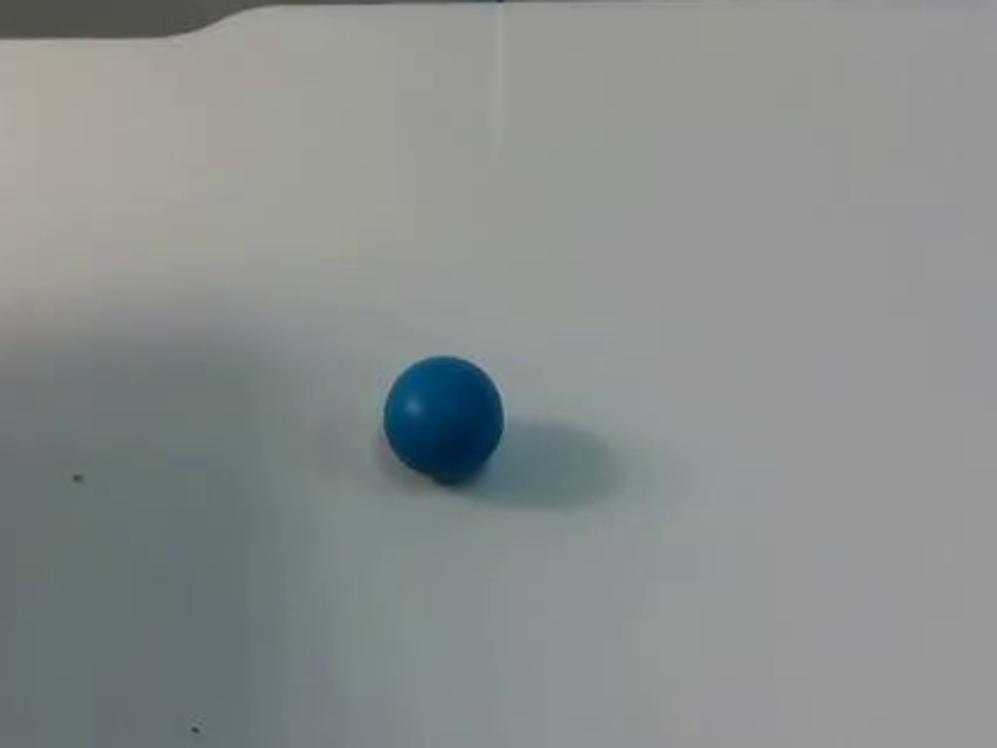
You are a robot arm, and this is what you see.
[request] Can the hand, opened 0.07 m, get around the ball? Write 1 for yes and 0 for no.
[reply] 1
